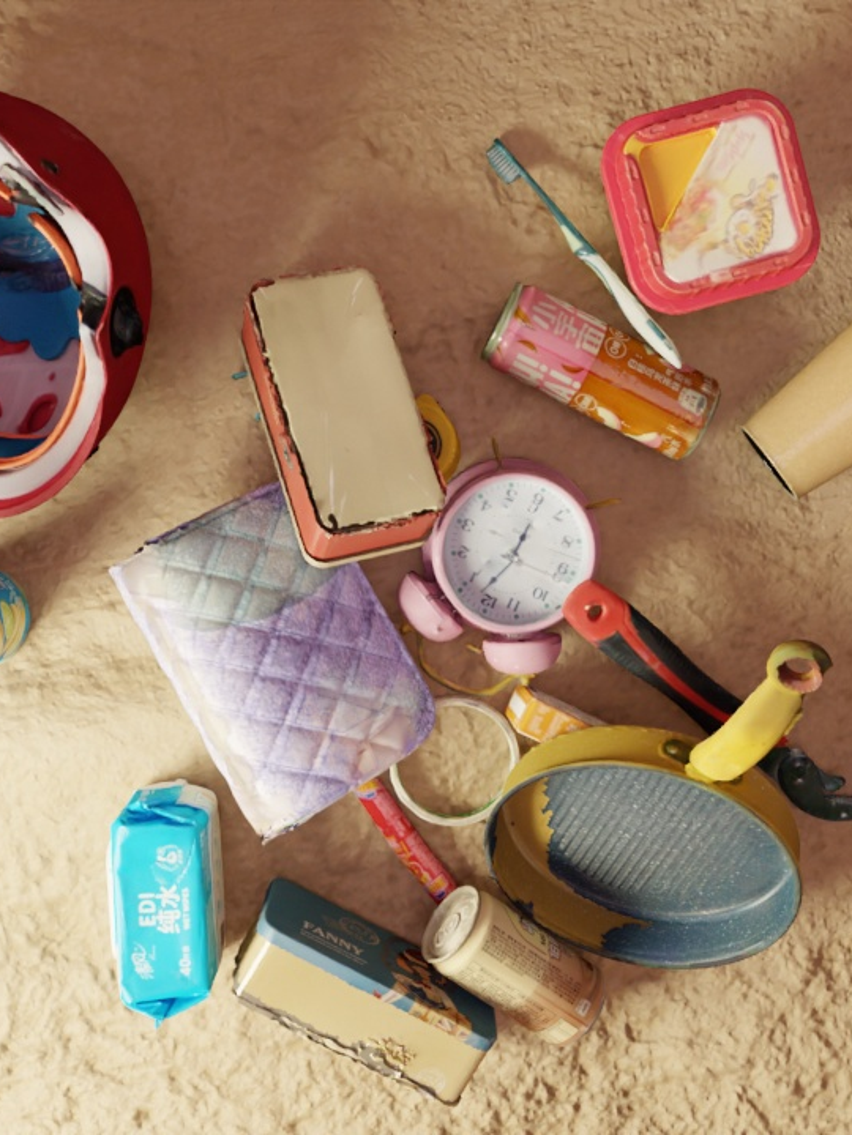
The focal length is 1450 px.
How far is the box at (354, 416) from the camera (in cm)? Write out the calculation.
Edge pixels: (293, 277), (382, 555)
Real size ≈ 17.5 cm
Size in pixels = sqrt((382 - 293)^2 + (555 - 277)^2) = 292 px
Distance from the camera = focal length * real size / size in pixels = 1450 * 17.5 / 292 = 86.9 cm
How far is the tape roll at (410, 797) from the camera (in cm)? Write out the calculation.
Edge pixels: (497, 710), (420, 820)
Real size ≈ 8.9 cm
Size in pixels = sqrt((497 - 420)^2 + (820 - 710)^2) = 134 px
Distance from the camera = focal length * real size / size in pixels = 1450 * 8.9 / 134 = 96.3 cm
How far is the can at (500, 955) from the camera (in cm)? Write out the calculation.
Edge pixels: (432, 911), (597, 1018)
Real size ≈ 12.7 cm
Size in pixels = sqrt((597 - 432)^2 + (1018 - 911)^2) = 197 px
Distance from the camera = focal length * real size / size in pixels = 1450 * 12.7 / 197 = 93.5 cm
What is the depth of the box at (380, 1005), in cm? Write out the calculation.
Edge pixels: (248, 933), (484, 1053)
Real size ≈ 17.0 cm
Size in pixels = sqrt((484 - 248)^2 + (1053 - 933)^2) = 265 px
Distance from the camera = focal length * real size / size in pixels = 1450 * 17.0 / 265 = 93.0 cm
